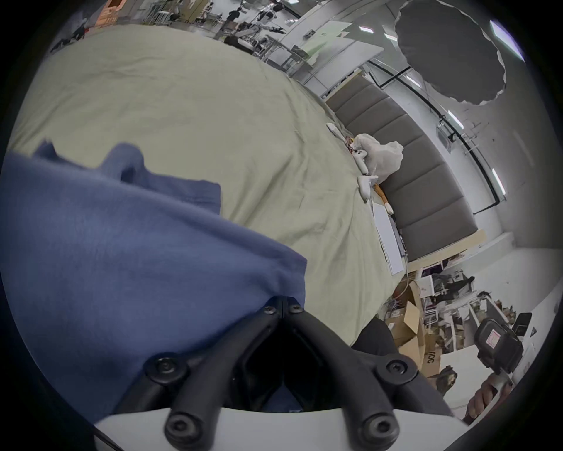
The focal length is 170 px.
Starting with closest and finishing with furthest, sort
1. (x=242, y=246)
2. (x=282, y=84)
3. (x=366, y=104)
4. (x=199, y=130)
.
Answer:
(x=242, y=246) < (x=199, y=130) < (x=282, y=84) < (x=366, y=104)

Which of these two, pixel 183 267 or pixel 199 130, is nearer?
pixel 183 267

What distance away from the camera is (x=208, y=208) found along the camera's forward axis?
0.374ft

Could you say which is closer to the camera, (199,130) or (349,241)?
(199,130)

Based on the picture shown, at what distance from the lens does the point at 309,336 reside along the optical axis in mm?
65

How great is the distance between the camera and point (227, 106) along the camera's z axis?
7.48 inches

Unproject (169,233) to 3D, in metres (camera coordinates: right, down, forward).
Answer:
(-0.068, 0.005, 0.086)

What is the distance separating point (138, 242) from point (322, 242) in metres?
0.181

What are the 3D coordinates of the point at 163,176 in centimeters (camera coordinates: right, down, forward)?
(-8.5, -3.5, 9.6)

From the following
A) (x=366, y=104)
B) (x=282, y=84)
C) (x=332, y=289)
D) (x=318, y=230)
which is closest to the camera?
(x=332, y=289)

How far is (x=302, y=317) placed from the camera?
80 millimetres

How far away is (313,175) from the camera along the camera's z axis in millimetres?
260

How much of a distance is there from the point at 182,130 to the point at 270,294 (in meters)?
0.168

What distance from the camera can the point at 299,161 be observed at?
24.7cm

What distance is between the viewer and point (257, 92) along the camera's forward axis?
0.286 m

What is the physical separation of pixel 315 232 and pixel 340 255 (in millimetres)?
50

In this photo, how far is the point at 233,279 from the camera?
100 mm

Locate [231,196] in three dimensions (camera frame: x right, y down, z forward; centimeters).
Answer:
(-4.3, -2.5, 13.4)

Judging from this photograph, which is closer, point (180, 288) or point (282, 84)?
point (180, 288)

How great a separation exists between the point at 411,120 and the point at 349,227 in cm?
76.0

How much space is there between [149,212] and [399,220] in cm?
78.4

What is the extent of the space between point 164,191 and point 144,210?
0.077 ft

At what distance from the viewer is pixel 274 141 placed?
225mm
